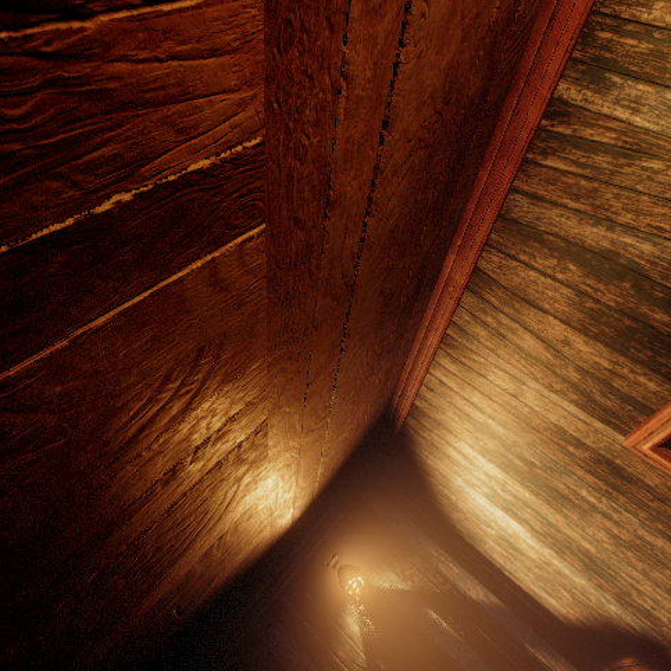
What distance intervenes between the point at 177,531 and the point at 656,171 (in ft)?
9.78

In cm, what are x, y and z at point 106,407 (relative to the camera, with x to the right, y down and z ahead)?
(-67, 20, 127)

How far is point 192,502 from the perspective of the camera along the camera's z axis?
7.17ft

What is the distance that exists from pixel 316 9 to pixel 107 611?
101 inches

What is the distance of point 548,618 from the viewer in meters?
5.38

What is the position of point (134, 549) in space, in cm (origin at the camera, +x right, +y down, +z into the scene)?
(-88, 92, 198)

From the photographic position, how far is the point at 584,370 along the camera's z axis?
10.6 ft

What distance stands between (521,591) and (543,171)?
4.89 metres

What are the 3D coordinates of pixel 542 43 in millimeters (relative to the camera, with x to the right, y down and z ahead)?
(1028, -1461, 2156)

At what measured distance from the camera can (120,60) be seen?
73 cm

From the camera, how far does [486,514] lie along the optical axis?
5128 millimetres

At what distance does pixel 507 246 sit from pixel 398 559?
13.4 feet

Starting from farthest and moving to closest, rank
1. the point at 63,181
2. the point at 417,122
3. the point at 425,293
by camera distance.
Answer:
the point at 425,293, the point at 417,122, the point at 63,181

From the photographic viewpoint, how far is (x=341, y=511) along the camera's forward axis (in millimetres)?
5703

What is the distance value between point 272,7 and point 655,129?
2106 mm

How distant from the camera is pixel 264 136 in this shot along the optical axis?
3.70ft

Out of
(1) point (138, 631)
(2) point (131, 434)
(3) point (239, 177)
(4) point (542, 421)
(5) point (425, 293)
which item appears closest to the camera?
(3) point (239, 177)

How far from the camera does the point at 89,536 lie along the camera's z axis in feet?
5.32

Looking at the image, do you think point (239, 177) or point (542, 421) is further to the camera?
point (542, 421)

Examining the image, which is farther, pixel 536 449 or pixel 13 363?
pixel 536 449

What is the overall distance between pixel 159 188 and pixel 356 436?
382 centimetres

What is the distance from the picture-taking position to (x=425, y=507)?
19.5 ft
